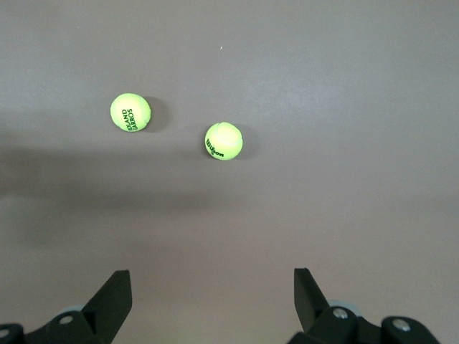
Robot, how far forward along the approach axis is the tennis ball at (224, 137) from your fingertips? 13 in.
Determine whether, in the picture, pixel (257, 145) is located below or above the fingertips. Above.
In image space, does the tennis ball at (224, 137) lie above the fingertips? Yes.
